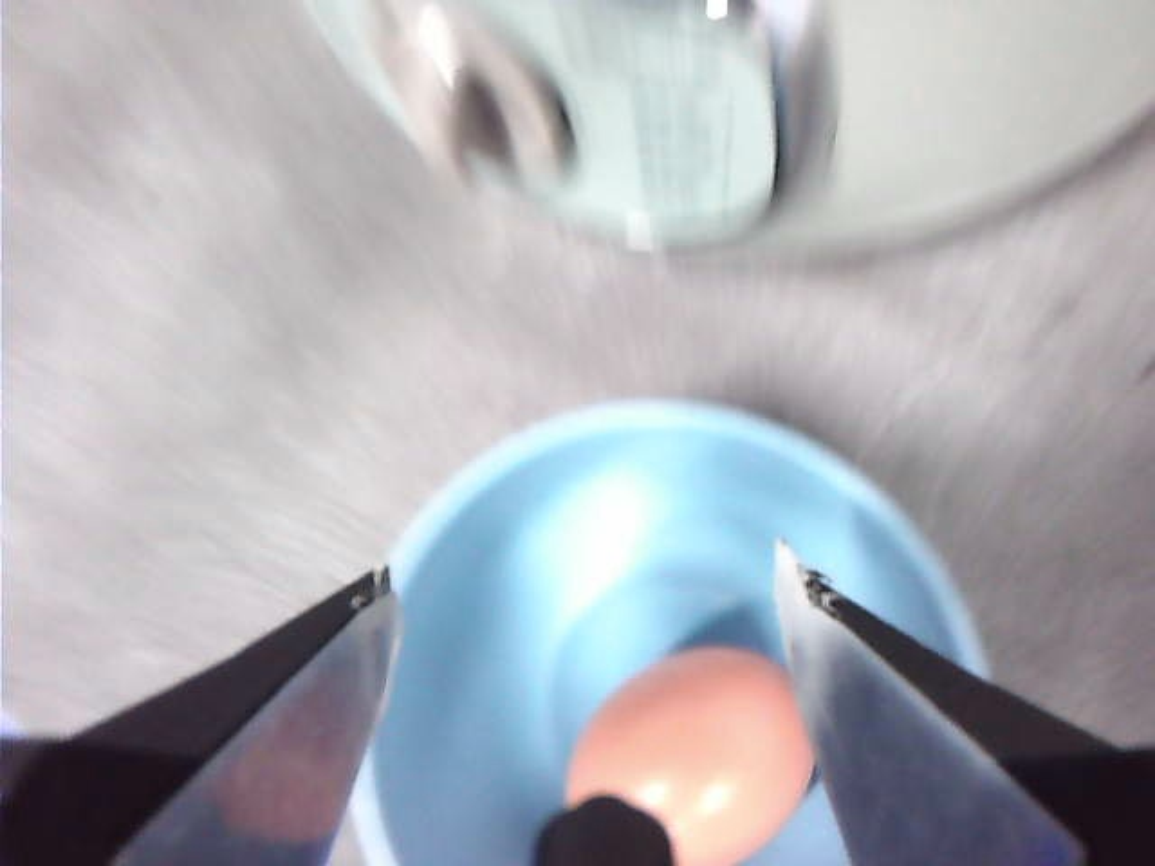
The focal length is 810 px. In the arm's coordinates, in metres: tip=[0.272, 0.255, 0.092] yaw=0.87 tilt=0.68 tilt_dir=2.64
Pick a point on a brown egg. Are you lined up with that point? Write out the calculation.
Brown egg: at (692, 753)
Going straight down, the gripper lands at: (634, 617)
Offset right in the picture ~ 0.015 m
Offset up in the picture ~ -0.028 m
Picture right, in the arm's axes = (cos(yaw), sin(yaw)) = (cos(0.87), sin(0.87)) = (0.645, 0.764)
Picture up, in the arm's axes = (-sin(yaw), cos(yaw)) = (-0.764, 0.645)
Move = offset right * picture right + offset up * picture up = 0.015 * (0.645, 0.764) + (-0.028) * (-0.764, 0.645) = (0.031, -0.007) m
New position = tip + move = (0.272, 0.255) + (0.031, -0.007) = (0.303, 0.248) m
Length of the move = sqrt(0.031**2 + (-0.007)**2) = 0.032 m
Lined up (within 0.02 m)? 0.032 >= 0.02, so no
